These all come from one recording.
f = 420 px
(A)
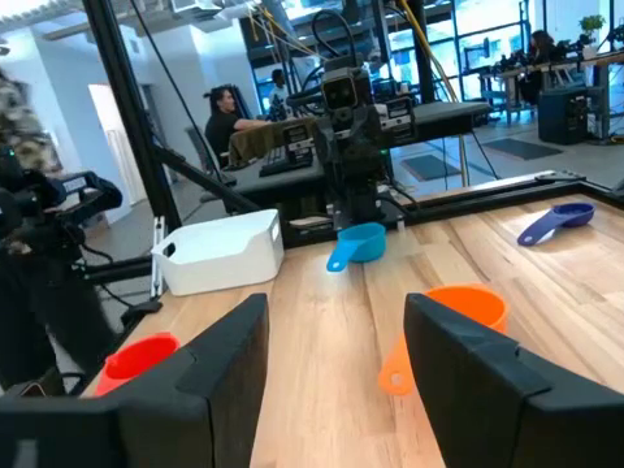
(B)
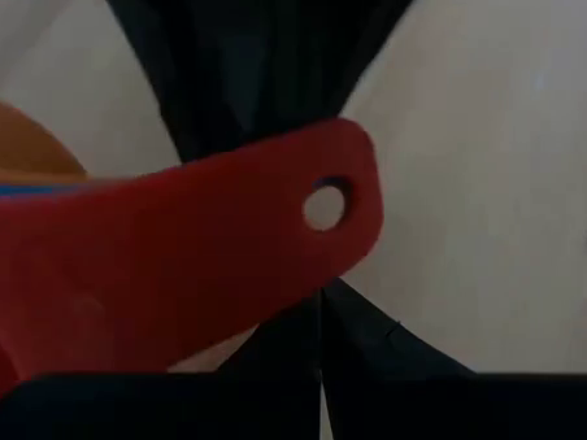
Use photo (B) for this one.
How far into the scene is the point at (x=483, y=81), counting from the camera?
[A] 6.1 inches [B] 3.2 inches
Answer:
A
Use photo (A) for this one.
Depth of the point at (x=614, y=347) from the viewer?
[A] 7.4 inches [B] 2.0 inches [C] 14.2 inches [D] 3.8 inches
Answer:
C
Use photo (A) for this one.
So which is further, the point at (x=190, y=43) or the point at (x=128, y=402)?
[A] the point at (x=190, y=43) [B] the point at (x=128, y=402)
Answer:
A
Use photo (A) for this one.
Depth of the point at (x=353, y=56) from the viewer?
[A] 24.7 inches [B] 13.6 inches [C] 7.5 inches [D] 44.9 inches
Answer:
A
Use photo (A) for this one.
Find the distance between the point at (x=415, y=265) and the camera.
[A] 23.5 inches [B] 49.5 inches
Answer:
A
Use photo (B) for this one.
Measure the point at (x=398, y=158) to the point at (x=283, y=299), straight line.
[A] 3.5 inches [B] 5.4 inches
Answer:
A
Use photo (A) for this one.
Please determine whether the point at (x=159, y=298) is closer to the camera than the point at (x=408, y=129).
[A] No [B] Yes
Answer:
A
